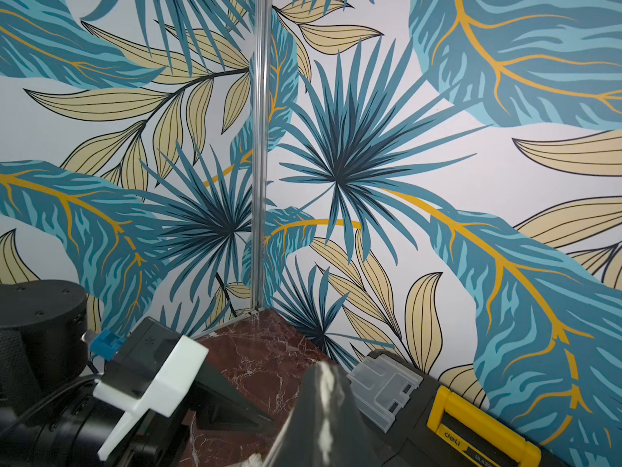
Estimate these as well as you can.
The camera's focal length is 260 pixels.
Range to the spot at pixel (553, 89)?
The camera is 34.8 centimeters from the spot at pixel (553, 89).

Which lies at a shorter distance from the camera: the spot at pixel (189, 222) or the spot at pixel (614, 432)?
I'd say the spot at pixel (614, 432).

What's farther from the viewpoint: the spot at pixel (289, 222) or the spot at pixel (168, 358)?
The spot at pixel (289, 222) is further.

depth of the spot at pixel (252, 312)
The depth is 91.5 centimeters.

Can you tell how far the spot at pixel (418, 363) is from the camera?
Its depth is about 55.2 centimeters.

Find the distance between the spot at pixel (252, 312) and the spot at pixel (289, 222).
Just about 33.9 centimeters.

In the actual world, the spot at pixel (168, 358) is how far from the spot at pixel (418, 363)?
Straight line: 53.7 centimeters.

